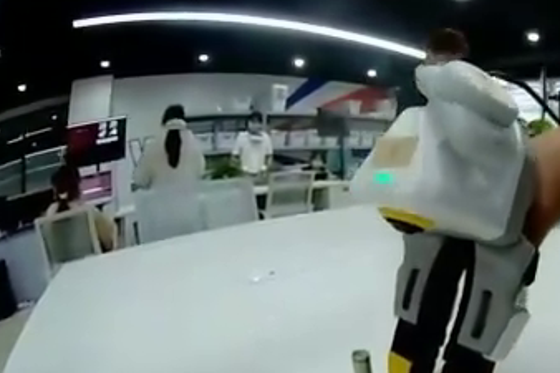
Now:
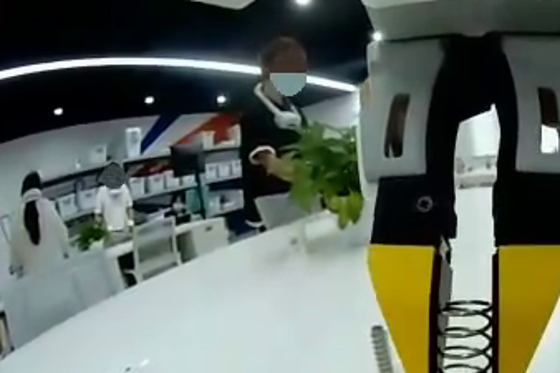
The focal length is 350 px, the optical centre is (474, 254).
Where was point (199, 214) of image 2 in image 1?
[337, 175]
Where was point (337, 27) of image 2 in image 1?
[496, 22]
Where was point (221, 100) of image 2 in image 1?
[371, 74]
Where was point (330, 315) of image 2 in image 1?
hidden
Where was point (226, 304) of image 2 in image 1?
[371, 246]
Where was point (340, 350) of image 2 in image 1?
hidden
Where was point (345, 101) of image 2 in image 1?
hidden
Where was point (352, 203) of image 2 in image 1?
hidden
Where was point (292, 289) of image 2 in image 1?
hidden
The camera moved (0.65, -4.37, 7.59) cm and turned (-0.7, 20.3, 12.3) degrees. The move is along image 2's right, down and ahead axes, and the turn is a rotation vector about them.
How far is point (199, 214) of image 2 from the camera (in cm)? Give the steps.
Match in image 1: (337, 175)
Lens distortion: too large to triangulate
Depth by eye ≈ 322.9 cm
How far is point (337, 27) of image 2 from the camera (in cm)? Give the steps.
Match in image 1: (496, 22)
Lens distortion: too large to triangulate
Depth by eye ≈ 327.3 cm
